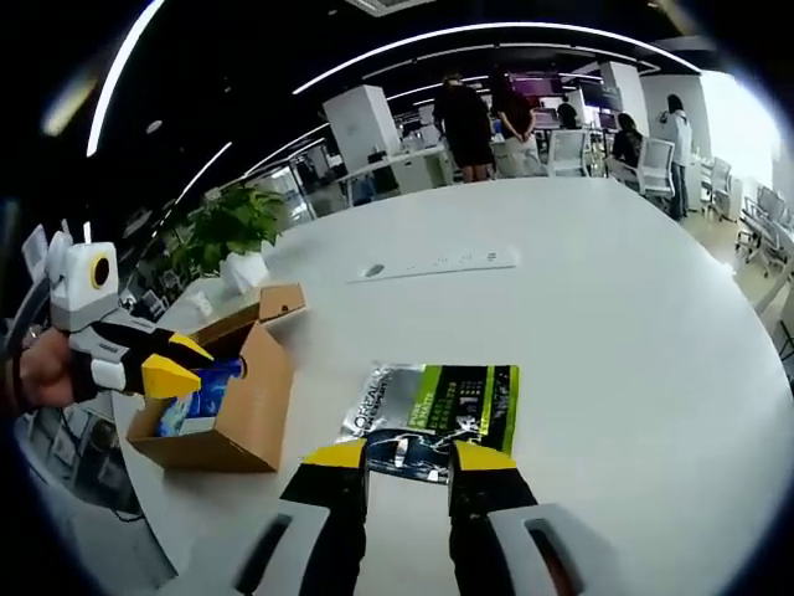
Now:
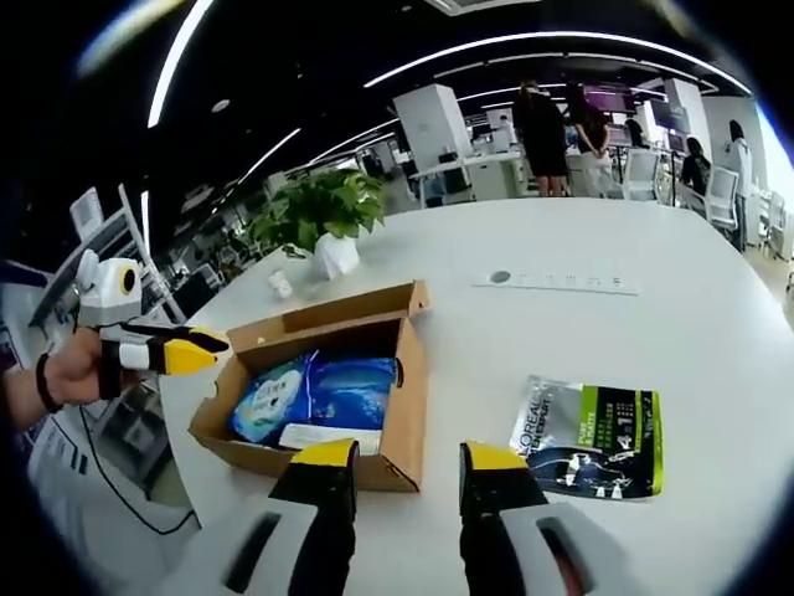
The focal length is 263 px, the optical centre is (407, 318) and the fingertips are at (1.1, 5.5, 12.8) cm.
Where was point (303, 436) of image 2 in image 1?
[190, 427]
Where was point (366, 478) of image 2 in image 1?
[227, 460]
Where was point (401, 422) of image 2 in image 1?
[241, 407]
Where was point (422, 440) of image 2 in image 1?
[282, 426]
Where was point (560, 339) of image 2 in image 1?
[414, 322]
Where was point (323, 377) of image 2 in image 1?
[207, 380]
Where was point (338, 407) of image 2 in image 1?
[215, 402]
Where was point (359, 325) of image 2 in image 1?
[228, 333]
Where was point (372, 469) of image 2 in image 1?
[226, 450]
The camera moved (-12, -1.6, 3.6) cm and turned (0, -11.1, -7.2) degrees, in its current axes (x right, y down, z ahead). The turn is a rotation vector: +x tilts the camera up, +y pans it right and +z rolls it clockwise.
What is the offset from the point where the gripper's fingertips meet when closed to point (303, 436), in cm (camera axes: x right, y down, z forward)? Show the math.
Match in image 1: (190, 427)
Lens distortion: too large to triangulate
Estimated depth ≈ 21.5 cm
Right of the camera ≈ -9.8 cm
Down from the camera ≈ 11.1 cm
Offset = (right, down, depth) - fingertips = (-9.8, 11.1, 21.5) - (1.1, 5.5, 12.8) = (-10.9, 5.6, 8.7) cm
Is that point where the fingertips would close? no
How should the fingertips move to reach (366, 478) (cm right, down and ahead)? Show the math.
Match in image 1: (227, 460)
Lens distortion: too large to triangulate
Estimated depth ≈ 18.2 cm
Right of the camera ≈ -3.3 cm
Down from the camera ≈ 13.0 cm
Offset = (right, down, depth) - fingertips = (-3.3, 13.0, 18.2) - (1.1, 5.5, 12.8) = (-4.4, 7.5, 5.4) cm
Is that point where the fingertips would close? no
